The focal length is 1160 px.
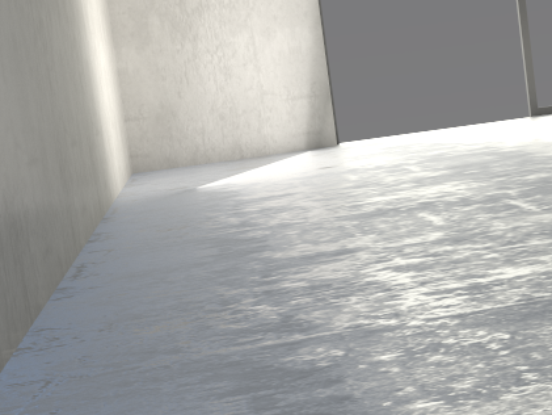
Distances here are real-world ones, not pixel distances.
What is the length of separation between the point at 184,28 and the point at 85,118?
2550 millimetres

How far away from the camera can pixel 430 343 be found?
5.76 ft

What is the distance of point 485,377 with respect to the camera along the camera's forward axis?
153cm

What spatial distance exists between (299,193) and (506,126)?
2.57 meters

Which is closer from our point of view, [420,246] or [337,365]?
[337,365]

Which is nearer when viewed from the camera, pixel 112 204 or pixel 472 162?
pixel 472 162

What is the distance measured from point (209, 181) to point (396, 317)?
3534mm

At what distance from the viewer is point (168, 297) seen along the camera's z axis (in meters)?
2.50

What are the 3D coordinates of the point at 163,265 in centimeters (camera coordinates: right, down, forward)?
(-28, 15, 297)

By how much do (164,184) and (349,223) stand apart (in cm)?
251

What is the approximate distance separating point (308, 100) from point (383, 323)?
16.3 ft

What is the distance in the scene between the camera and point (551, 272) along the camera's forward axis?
2.16 metres

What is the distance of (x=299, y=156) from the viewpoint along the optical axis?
6337 mm

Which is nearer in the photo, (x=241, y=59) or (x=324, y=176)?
(x=324, y=176)

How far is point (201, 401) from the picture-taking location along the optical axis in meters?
1.63

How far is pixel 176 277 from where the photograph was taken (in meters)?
2.75

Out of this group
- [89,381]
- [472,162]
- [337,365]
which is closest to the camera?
[337,365]

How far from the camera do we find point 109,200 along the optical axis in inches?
191

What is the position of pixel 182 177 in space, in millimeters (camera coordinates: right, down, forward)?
(-465, -150, 5941)

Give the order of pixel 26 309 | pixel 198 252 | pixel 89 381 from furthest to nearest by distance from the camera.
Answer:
pixel 198 252 > pixel 26 309 > pixel 89 381

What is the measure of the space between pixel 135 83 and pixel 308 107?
3.29ft

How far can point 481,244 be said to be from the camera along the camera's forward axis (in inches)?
102

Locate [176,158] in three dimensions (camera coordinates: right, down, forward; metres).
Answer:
(-0.57, -0.29, 6.81)
